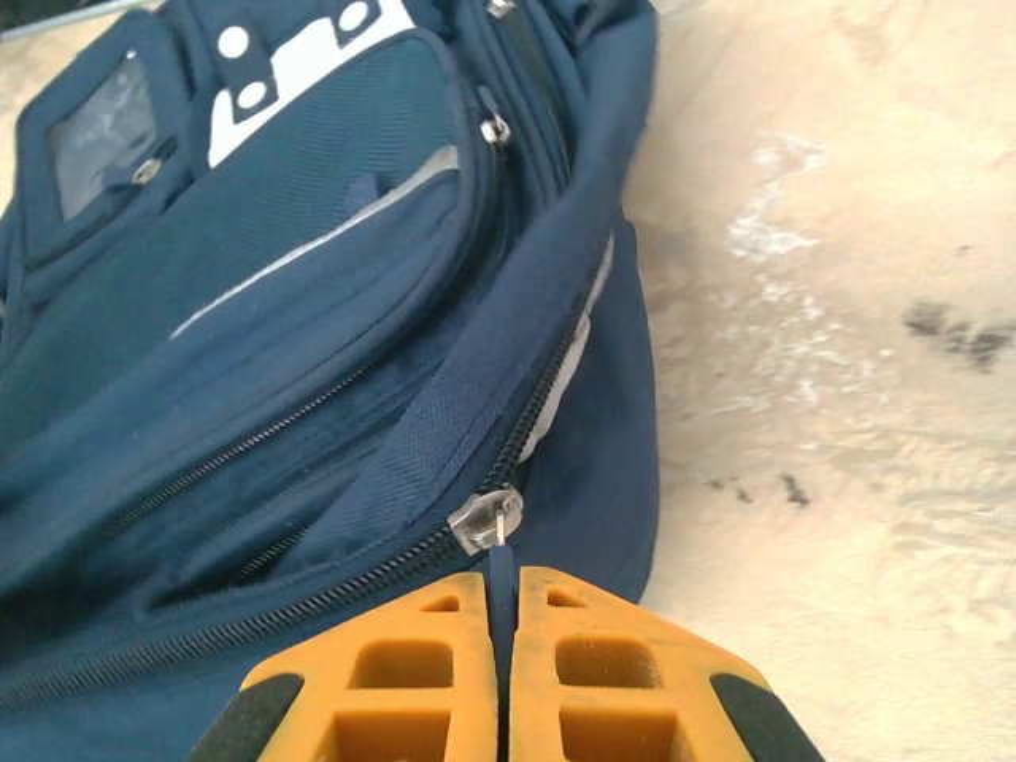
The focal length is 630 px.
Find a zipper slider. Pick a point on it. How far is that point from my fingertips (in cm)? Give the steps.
Where the fingertips would meet: at (508, 602), depth: about 9.4 cm
Zipper slider: at (481, 524), depth: about 10.9 cm
Forward = object depth - fingertip depth = 10.9 - 9.4 = 1.5 cm
Right of the fingertips: about -0.5 cm
Down from the fingertips: about -0.8 cm
Straight-line distance = sqrt(forward^2 + right^2 + down^2) = sqrt(1.5^2 + (-0.5)^2 + (-0.8)^2) = 1.8 cm
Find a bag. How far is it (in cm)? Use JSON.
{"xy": [319, 273], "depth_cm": 15.7}
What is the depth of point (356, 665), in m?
0.066
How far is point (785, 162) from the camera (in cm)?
24.8
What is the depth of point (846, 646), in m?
0.186
